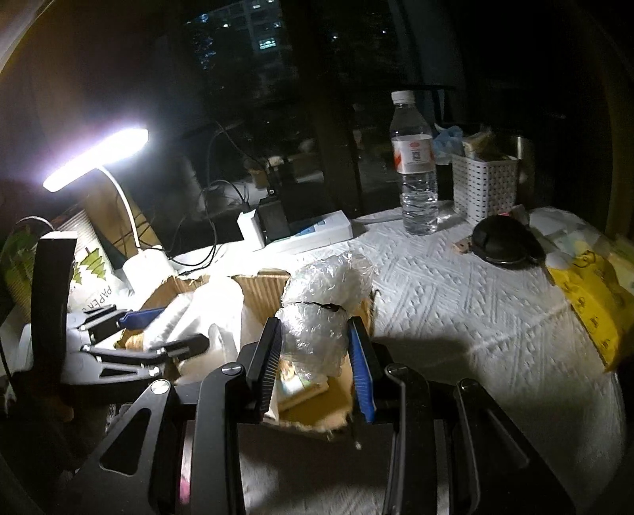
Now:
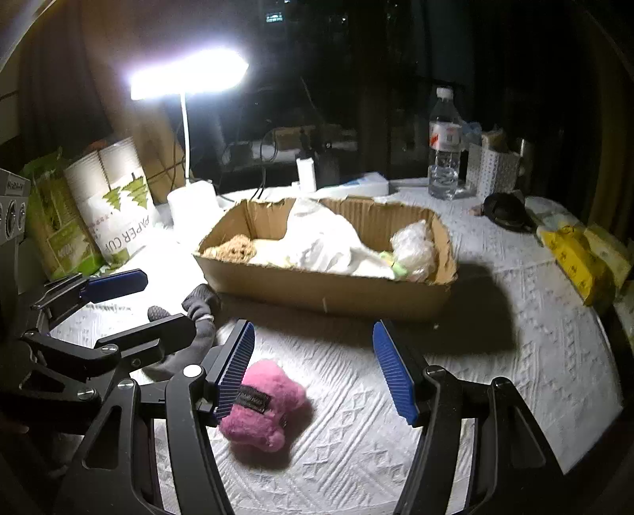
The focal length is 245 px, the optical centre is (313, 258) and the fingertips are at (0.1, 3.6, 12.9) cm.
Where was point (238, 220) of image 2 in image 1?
[166, 299]
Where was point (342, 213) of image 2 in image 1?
[257, 290]
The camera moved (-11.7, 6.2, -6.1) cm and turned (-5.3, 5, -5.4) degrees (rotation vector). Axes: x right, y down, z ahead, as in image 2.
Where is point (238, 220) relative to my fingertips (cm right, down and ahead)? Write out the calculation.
In image 1: (166, 299)
Lens distortion: too large to triangulate
Estimated depth ≈ 32.7 cm
Right of the camera ≈ -10.5 cm
Down from the camera ≈ -5.4 cm
From the fingertips = (right, down, depth) − fingertips = (-10.5, -5.4, 32.7) − (0.1, 3.6, 12.9) = (-10.6, -9.0, 19.8) cm
Would the fingertips close on that exact spot? no
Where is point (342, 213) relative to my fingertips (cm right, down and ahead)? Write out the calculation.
In image 1: (257, 290)
Lens distortion: small
Corrected for the turn = (257, 290) rotated by (5.3, -5, 5.4) degrees = (233, 261)
Parallax in x = 233 − 342 = -109 px
Pixels from centre = 233 − 313 = -80 px
Depth = (focal length × move right − pixels from centre × move ahead) / parallax = (245 × (-11.7) − (-80) × (-6.1)) / (-109) = (-2866.5 − 488) / (-109) = -3354.5 / (-109) = 30.8 cm
Right of the camera = (x − centre x) × depth / focal length = (342 − 313) × 30.8 / 245 = 3.6 cm
Down from the camera = (y − centre y) × depth / focal length = (213 − 258) × 30.8 / 245 = -5.7 cm
From the fingertips = (right, down, depth) − fingertips = (3.6, -5.7, 30.8) − (0.1, 3.6, 12.9) = (3.5, -9.3, 17.9) cm
Would the fingertips close on that exact spot? no
